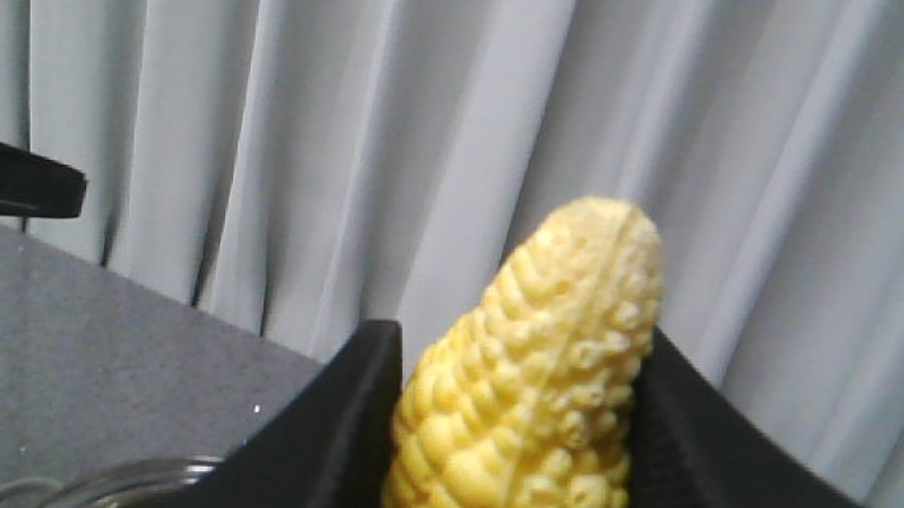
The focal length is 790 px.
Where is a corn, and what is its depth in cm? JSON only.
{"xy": [505, 497], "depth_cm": 9.2}
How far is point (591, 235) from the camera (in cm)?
10.3
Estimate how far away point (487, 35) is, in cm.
72.1
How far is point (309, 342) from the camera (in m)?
0.91
